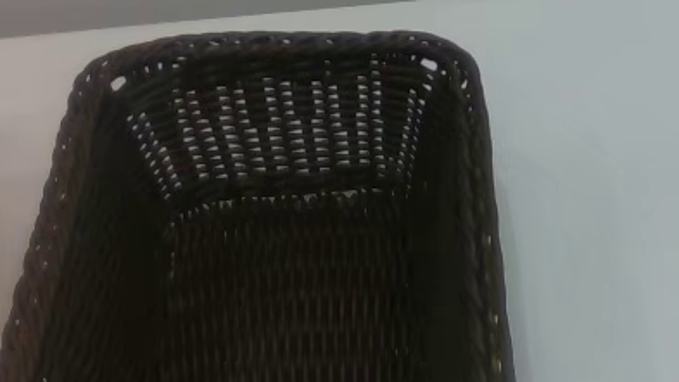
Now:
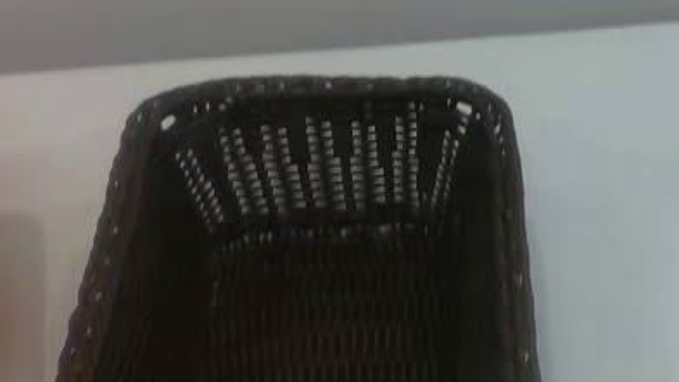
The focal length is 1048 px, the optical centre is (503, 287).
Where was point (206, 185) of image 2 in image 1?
[161, 150]
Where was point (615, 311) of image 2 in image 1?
[590, 275]
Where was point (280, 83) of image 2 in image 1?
[236, 40]
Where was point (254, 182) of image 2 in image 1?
[212, 146]
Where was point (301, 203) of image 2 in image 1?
[261, 167]
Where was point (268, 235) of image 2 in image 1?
[228, 202]
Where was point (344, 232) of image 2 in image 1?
[308, 197]
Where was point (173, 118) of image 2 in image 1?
[124, 79]
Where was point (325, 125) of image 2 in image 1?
[284, 85]
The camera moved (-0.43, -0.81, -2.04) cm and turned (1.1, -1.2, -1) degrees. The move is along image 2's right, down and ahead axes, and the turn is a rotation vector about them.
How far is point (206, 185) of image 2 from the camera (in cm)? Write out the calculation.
In image 1: (161, 150)
Lens distortion: small
Corrected for the turn = (161, 150) rotated by (-1.1, 1.2, 1) degrees = (188, 166)
Shift in y = 166 − 185 = -19 px
Pixels from centre = 166 − 287 = -121 px
Depth = (focal length × move down − pixels from centre × move ahead) / shift = (1048 × (-0.81) − (-121) × (-2.04)) / (-19) = (-848.88 − 246.84) / (-19) = -1095.72 / (-19) = 57.7 cm
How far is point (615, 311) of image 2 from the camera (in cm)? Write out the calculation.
In image 1: (590, 275)
Lens distortion: small
Corrected for the turn = (590, 275) rotated by (-1.1, 1.2, 1) degrees = (612, 297)
Shift in y = 297 − 311 = -14 px
Pixels from centre = 297 − 287 = 10 px
Depth = (focal length × move down − pixels from centre × move ahead) / shift = (1048 × (-0.81) − 10 × (-2.04)) / (-14) = (-848.88 − (-20.4)) / (-14) = -828.48 / (-14) = 59.2 cm
